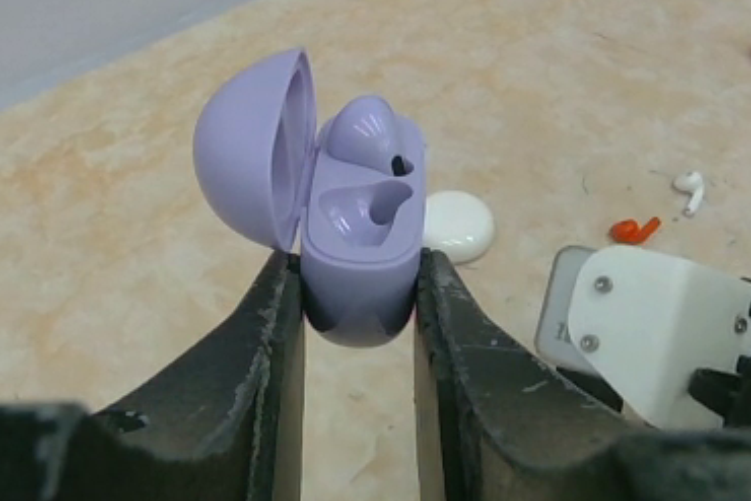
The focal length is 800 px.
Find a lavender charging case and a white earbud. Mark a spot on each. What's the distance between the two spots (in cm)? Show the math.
Lavender charging case: at (270, 179), depth ~ 12.0 cm
White earbud: at (689, 183), depth ~ 49.4 cm
Gap across the image ~ 22.0 cm
Depth gap = 49.4 - 12.0 = 37.4 cm
Straight-line distance = sqrt(gap across the image**2 + depth gap**2) = sqrt(22.0**2 + 37.4**2) = 43.4 cm
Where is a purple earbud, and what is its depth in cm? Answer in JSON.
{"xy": [364, 136], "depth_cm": 14.1}
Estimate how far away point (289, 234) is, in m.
0.128
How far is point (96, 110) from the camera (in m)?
0.590
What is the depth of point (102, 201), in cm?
51.8
